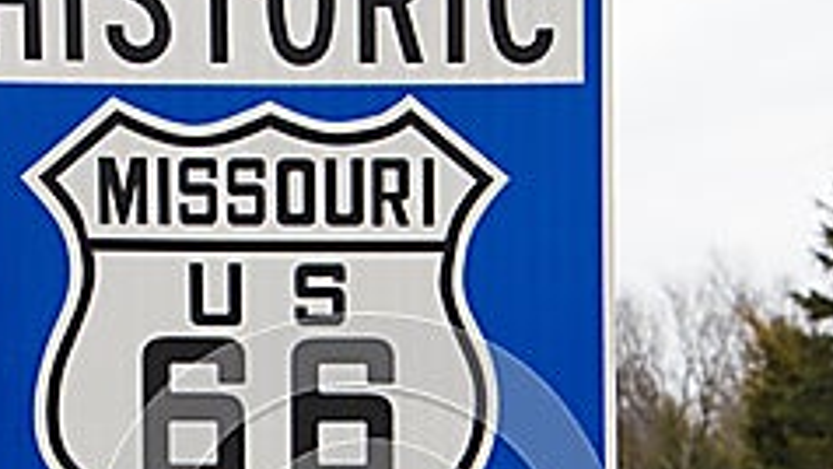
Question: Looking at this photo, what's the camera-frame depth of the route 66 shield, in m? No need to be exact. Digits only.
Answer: 3.1

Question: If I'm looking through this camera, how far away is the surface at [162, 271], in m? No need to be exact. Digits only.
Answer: 3.1

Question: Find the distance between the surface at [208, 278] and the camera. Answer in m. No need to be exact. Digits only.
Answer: 3.1

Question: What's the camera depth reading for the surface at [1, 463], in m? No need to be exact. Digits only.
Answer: 3.1

